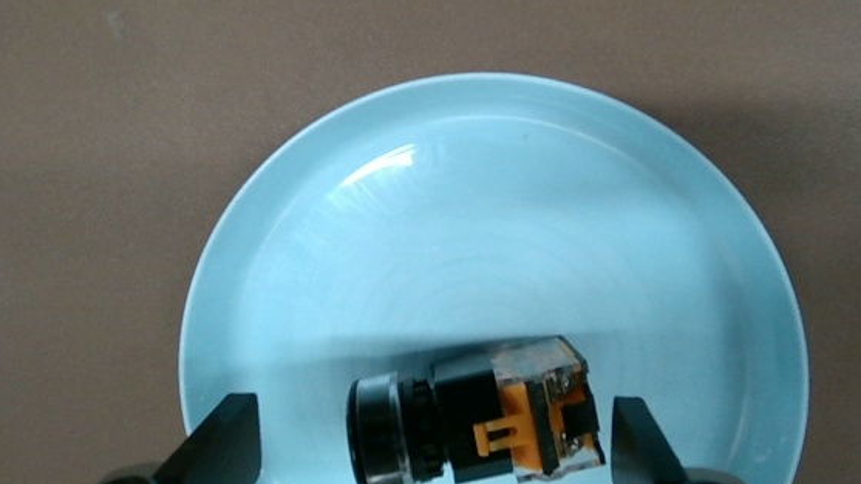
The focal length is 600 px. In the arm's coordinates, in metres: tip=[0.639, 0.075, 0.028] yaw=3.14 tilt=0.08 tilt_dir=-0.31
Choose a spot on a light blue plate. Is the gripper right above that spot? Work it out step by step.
Light blue plate: pixel (453, 211)
Spot straight below the gripper: (435, 429)
Gap right in the image ≈ 0.004 m
Gap up in the image ≈ 0.058 m
Image right, in the arm's axes = (cos(yaw), sin(yaw)) = (cos(3.14), sin(3.14)) = (-1.000, 0.002)
Image up, in the arm's axes = (-sin(yaw), cos(yaw)) = (-0.002, -1.000)
Move = gap right × image right + gap up × image up = 0.004 × (-1.000, 0.002) + 0.058 × (-0.002, -1.000) = (-0.004, -0.058) m
Target = tip + move = (0.639, 0.075) + (-0.004, -0.058) = (0.635, 0.017) m
Distance to move = √((-0.004)² + (-0.058)²) = 0.058 m
Lined up (within 0.02 m)? 0.058 ≥ 0.02, so no
